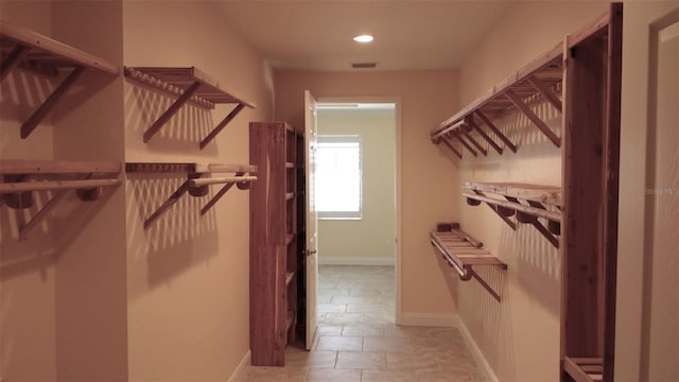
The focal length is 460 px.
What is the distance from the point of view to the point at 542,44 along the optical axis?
7.38 feet

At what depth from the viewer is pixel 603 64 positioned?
117 centimetres

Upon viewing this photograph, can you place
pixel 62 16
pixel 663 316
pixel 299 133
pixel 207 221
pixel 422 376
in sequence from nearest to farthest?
pixel 663 316 < pixel 62 16 < pixel 207 221 < pixel 422 376 < pixel 299 133

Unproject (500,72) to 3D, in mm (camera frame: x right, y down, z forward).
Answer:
(1062, -782, 3053)

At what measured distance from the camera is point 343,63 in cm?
423

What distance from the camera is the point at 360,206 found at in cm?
794

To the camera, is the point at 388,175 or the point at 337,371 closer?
the point at 337,371

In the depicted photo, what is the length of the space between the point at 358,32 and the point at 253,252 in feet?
6.00

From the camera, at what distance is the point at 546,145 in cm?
216

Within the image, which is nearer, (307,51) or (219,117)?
(219,117)

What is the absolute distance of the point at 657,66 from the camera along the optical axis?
0.77 m

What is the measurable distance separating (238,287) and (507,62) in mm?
2360

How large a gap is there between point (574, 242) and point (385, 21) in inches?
90.1

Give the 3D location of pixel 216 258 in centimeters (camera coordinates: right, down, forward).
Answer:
(-76, 42, 286)

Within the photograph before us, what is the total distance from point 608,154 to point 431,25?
2467 millimetres

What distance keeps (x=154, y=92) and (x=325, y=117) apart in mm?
5901

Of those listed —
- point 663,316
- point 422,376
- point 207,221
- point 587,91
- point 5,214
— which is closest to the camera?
point 663,316

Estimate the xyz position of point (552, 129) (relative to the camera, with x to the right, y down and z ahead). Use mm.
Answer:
(976, -280, 2119)

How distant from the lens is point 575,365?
113 centimetres

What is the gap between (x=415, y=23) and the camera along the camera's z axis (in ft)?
10.2

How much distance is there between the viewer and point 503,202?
6.65 feet

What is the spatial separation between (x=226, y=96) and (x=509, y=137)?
1.68m

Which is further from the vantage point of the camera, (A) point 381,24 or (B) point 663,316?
(A) point 381,24
